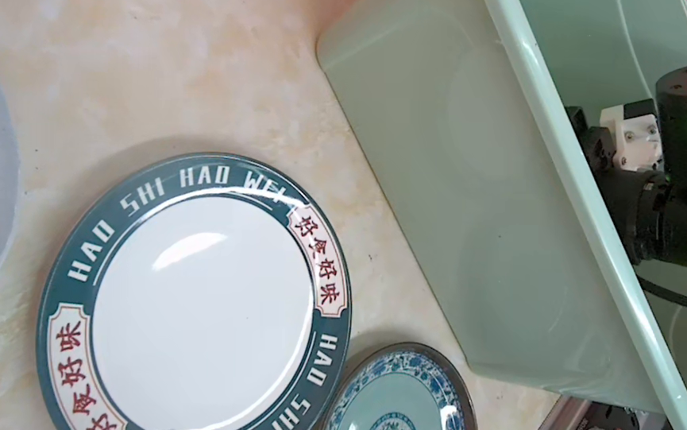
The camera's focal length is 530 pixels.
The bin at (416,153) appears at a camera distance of 38.2 cm.
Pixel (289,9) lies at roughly 41.0 cm from the camera.
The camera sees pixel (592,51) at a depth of 46.3 cm.
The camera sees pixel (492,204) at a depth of 34.4 cm.
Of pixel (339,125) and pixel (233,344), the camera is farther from pixel (339,125).
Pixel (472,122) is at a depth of 32.6 cm.
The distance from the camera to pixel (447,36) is 31.1 cm.
